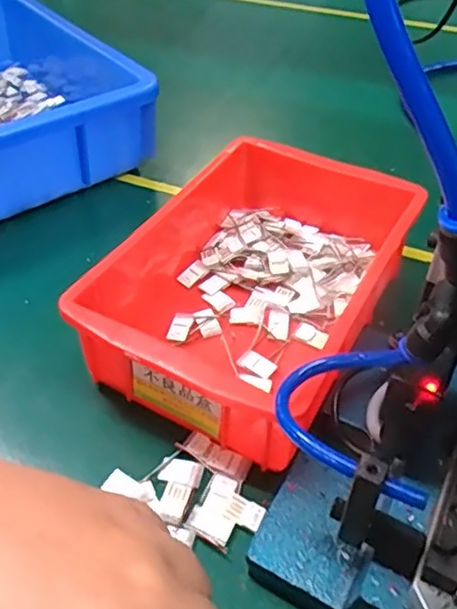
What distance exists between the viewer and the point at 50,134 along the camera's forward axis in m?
0.403

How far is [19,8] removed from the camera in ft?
1.920

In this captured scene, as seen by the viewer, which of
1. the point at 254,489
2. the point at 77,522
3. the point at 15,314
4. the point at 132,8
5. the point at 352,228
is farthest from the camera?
the point at 132,8

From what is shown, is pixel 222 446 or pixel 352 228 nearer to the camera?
pixel 222 446

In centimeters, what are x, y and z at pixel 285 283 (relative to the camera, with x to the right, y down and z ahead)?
(3.6, -1.4, 38.7)

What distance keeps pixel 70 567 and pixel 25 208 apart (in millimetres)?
319

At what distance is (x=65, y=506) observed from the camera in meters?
0.192

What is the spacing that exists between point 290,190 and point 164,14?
46.4cm

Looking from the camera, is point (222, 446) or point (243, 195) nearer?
point (222, 446)

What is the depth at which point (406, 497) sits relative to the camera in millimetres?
219

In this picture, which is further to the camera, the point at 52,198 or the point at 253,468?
the point at 52,198

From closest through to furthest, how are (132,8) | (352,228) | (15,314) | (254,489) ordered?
(254,489) < (15,314) < (352,228) < (132,8)

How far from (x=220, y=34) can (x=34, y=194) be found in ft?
1.231

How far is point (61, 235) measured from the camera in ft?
1.414

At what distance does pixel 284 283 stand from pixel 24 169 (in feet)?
0.636

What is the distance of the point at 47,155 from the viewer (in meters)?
0.416

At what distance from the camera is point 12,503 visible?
17.8 centimetres

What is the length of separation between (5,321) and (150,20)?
518 mm

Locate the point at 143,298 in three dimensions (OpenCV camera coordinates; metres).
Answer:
(-0.052, -0.005, 0.371)

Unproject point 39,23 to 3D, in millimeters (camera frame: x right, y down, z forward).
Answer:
(-189, -282, 585)

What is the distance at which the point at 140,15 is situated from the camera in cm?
76.2

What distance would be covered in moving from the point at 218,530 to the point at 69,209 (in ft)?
0.881

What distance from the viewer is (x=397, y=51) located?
0.170m
